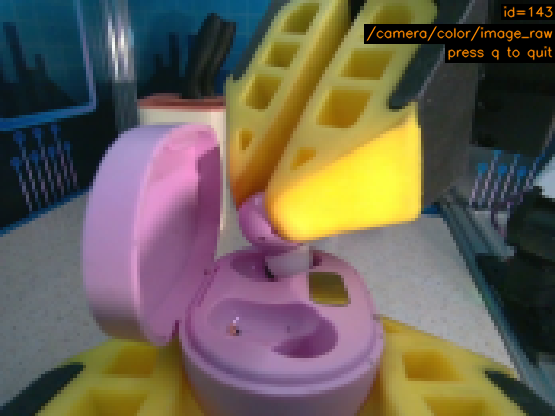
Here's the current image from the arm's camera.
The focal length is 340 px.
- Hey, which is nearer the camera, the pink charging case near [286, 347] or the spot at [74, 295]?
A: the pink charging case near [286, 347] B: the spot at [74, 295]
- A
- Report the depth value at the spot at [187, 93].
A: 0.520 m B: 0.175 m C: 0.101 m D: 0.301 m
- A
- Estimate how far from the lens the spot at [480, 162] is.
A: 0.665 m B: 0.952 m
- A
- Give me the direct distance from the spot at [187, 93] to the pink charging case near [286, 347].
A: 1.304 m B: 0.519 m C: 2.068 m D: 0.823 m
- B
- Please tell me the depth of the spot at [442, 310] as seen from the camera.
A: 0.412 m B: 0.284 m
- A
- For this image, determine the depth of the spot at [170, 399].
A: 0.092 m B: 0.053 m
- B
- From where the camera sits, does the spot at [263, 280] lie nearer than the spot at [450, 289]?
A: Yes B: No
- A
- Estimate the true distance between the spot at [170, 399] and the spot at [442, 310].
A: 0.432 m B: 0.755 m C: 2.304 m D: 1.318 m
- A
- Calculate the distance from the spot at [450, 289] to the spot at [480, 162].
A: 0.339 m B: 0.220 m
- A
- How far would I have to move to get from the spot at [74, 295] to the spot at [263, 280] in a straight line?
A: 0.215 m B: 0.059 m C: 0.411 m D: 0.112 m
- C
